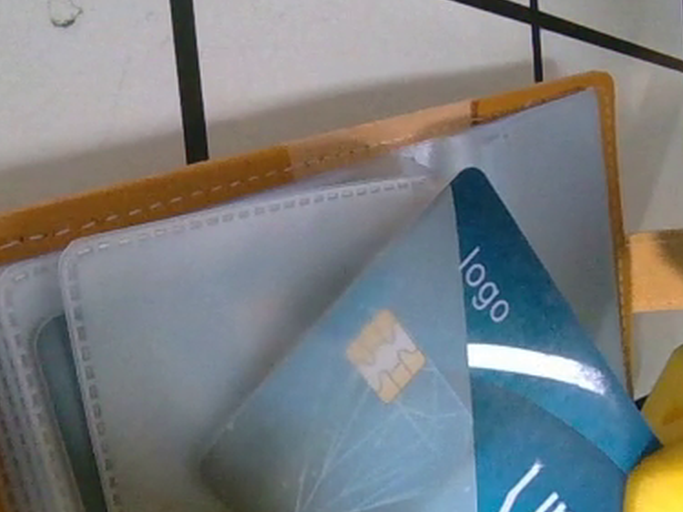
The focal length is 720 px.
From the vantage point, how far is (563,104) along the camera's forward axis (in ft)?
0.49

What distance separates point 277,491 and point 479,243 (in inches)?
1.69

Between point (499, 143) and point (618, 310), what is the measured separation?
68mm

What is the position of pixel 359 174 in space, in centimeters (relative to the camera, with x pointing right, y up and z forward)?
(0.2, 1.1, 9.9)

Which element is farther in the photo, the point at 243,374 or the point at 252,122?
the point at 252,122

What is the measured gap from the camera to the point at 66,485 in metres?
0.07

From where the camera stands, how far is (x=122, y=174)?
0.306ft

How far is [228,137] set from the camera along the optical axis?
10.6 centimetres

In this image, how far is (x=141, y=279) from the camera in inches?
2.96

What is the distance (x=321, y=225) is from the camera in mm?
91

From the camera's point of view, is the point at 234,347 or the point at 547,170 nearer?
the point at 234,347

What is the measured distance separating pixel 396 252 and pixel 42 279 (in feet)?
0.14

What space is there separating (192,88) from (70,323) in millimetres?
44

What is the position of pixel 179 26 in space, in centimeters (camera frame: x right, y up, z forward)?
(-2.3, 3.2, 10.2)

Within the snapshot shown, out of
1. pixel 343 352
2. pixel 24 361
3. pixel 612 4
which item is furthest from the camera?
pixel 612 4

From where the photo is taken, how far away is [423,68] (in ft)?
0.47

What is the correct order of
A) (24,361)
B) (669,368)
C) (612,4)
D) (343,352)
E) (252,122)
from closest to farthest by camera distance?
1. (24,361)
2. (343,352)
3. (252,122)
4. (669,368)
5. (612,4)

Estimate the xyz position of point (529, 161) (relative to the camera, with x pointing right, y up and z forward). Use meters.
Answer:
(0.035, 0.017, 0.139)

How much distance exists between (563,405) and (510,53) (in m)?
0.09

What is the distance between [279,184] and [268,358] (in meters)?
0.03

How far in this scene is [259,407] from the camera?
0.08 m

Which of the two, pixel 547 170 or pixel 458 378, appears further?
pixel 547 170

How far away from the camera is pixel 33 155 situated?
0.08 meters
